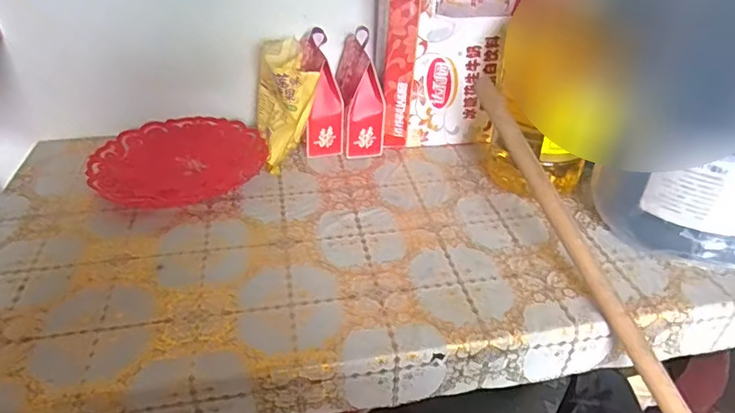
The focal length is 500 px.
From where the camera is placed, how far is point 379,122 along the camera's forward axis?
923 mm

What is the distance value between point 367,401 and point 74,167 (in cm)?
67.2

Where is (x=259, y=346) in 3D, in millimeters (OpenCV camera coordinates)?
(-128, 166, 589)

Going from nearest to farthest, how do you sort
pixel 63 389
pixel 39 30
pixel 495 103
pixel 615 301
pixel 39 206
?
pixel 63 389
pixel 615 301
pixel 495 103
pixel 39 206
pixel 39 30

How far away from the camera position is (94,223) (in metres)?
0.772

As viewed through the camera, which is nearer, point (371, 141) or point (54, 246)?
point (54, 246)

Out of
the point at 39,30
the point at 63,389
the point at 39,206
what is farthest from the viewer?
the point at 39,30

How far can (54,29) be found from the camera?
3.284 feet

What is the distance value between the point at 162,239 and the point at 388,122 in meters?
0.455

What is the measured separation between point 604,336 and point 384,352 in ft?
0.960

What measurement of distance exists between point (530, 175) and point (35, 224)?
0.749 meters

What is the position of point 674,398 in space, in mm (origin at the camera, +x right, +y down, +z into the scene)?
(354, 222, 574)

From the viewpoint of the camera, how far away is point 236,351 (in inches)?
23.03

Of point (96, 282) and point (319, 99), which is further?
point (319, 99)

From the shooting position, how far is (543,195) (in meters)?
0.679

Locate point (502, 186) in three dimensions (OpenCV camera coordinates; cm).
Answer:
(24.3, -3.7, 89.9)

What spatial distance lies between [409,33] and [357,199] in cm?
29.8

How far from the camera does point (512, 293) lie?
2.210 ft

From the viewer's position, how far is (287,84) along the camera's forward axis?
0.851 m

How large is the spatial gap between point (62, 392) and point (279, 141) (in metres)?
0.516

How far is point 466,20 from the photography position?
2.813ft

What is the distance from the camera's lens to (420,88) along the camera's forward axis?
0.921 metres
